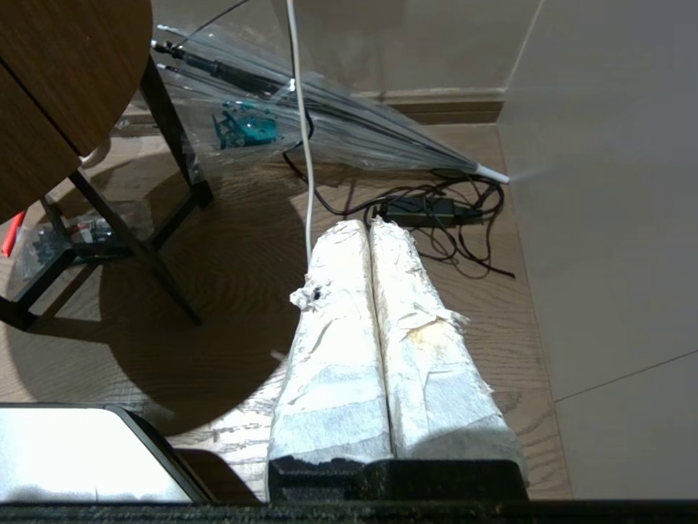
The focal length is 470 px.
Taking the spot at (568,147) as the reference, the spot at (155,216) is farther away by 18.0 centimetres.
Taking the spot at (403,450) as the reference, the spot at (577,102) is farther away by 52.4 centimetres.
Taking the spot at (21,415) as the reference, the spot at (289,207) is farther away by 38.9 centimetres.
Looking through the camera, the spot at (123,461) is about 41.7 centimetres away.
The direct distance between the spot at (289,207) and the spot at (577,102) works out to 45.7 centimetres.
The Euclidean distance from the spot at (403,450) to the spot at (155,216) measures 82.1 centimetres.
